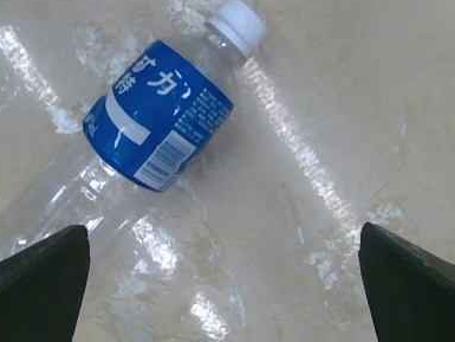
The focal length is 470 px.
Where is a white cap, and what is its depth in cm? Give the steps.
Location: (235, 18)
Endpoints: (220, 7), (261, 43)
Apparent span = sqrt((261 - 220)^2 + (43 - 7)^2) = 55 px
Real span: about 3.0 cm
Depth = focal length * real span / apparent span = 470 * 3.0 / 55 = 25.6 cm
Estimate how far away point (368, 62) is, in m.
0.307
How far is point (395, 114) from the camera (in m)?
0.312
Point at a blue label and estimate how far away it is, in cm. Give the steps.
Location: (162, 111)
Endpoints: (112, 166), (199, 71)
Apparent span = sqrt((199 - 112)^2 + (166 - 71)^2) = 129 px
Real span: about 6.9 cm
Depth = focal length * real span / apparent span = 470 * 6.9 / 129 = 25.1 cm
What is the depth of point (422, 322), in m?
0.100
